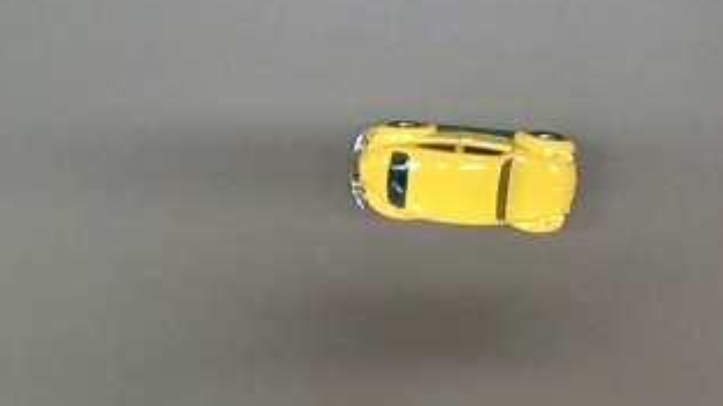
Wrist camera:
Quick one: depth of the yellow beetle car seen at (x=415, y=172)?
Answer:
Roughly 41.7 cm from the viewpoint.
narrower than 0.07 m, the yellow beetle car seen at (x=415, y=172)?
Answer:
yes
